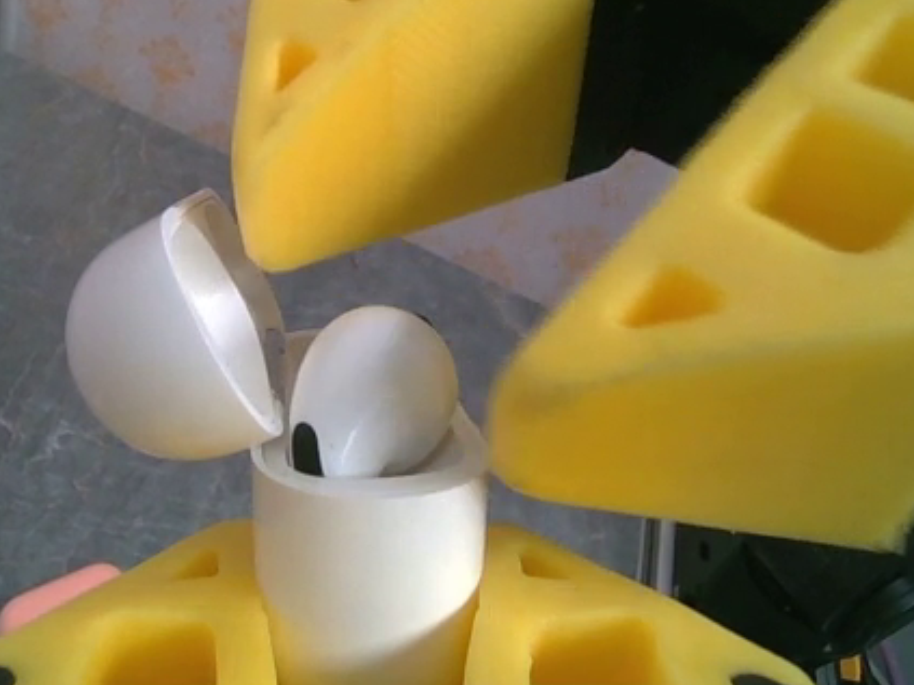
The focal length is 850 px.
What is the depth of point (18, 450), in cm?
44.9
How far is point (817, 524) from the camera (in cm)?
6.8
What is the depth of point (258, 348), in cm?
7.2
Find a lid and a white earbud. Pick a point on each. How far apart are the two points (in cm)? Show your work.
Lid: at (173, 329), depth ≈ 6.4 cm
White earbud: at (374, 394), depth ≈ 7.3 cm
Offset across the image ≈ 1.7 cm
Depth offset = 7.3 − 6.4 = 0.9 cm
Total distance = √(offset across the image² + depth offset²) = √(1.7² + 0.9²) = 1.9 cm
